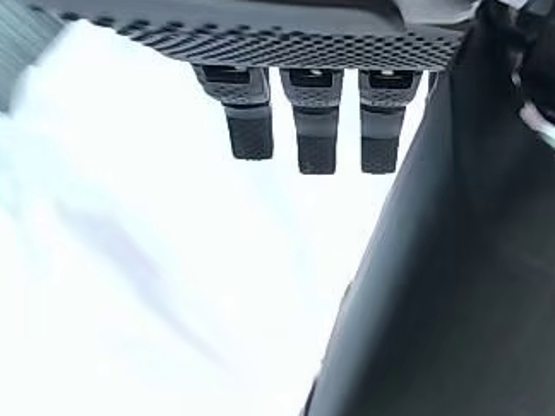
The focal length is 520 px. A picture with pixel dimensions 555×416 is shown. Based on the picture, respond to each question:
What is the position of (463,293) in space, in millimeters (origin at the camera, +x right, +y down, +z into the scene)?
(20, 10, 55)

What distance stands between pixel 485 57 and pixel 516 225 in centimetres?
1.9

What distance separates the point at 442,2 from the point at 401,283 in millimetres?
34

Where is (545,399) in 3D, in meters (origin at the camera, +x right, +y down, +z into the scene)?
(0.031, 0.022, 0.058)

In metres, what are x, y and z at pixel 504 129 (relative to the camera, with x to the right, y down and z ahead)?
(0.023, -0.008, 0.049)

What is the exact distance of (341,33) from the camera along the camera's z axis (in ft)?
0.24

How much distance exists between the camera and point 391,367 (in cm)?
6.3

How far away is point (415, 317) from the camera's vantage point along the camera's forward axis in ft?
0.20

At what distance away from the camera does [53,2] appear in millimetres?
68

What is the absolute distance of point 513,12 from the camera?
0.06 meters

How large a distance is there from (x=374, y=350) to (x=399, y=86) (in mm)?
81

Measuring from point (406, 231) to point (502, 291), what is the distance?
13 millimetres

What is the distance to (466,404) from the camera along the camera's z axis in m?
0.06

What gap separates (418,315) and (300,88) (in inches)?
3.42

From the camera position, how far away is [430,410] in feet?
0.21

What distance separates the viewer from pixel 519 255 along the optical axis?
2.02 inches

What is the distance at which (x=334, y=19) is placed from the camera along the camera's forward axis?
0.222 feet

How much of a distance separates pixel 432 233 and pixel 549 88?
0.02m
